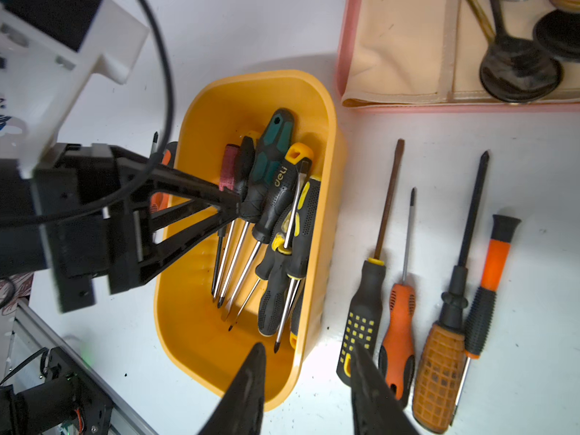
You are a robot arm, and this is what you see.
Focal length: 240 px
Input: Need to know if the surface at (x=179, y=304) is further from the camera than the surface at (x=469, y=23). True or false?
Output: true
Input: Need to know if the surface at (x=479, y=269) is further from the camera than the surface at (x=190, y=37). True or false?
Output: false
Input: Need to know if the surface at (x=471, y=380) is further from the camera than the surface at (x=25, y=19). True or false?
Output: true
